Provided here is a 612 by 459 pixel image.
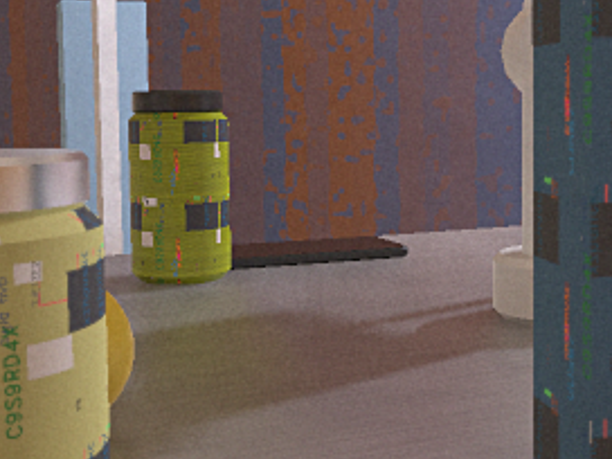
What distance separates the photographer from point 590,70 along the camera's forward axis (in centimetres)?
22.8

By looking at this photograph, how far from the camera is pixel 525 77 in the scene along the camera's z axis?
1.689 feet

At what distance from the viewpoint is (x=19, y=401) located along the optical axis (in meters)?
0.238

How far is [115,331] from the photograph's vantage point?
35.4 centimetres

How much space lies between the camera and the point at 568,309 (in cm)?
24.8

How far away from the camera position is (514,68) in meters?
0.529

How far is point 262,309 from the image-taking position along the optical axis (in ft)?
1.889
